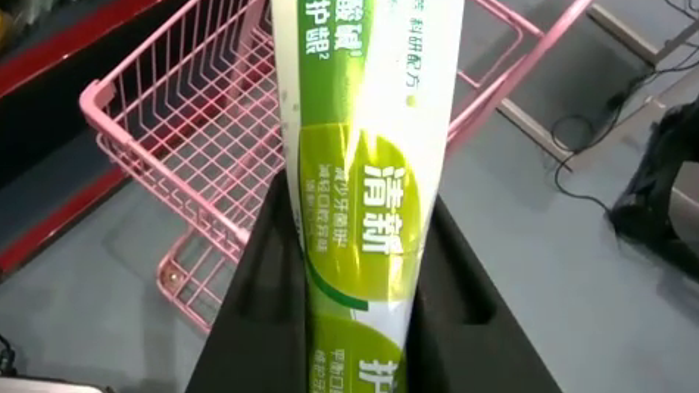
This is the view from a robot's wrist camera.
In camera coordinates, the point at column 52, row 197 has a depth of 41 inches.
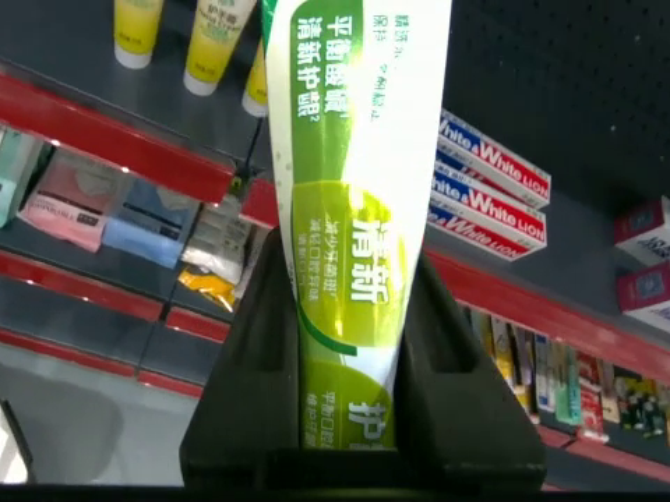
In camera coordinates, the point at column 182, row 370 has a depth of 42 inches.
